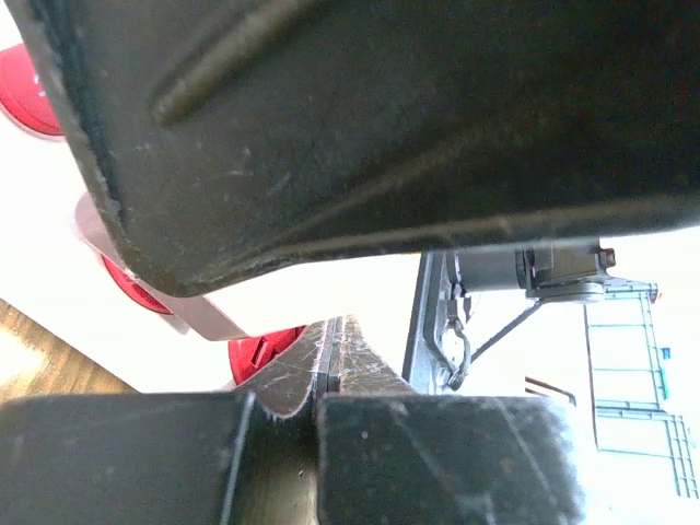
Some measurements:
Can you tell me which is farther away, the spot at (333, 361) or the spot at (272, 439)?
the spot at (333, 361)
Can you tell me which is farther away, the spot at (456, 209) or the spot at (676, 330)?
the spot at (676, 330)
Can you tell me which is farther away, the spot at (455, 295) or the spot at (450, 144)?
the spot at (455, 295)
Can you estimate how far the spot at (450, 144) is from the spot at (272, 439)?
3.5 centimetres
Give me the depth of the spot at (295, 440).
5.0 centimetres
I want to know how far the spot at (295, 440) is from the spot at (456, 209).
3.2 centimetres
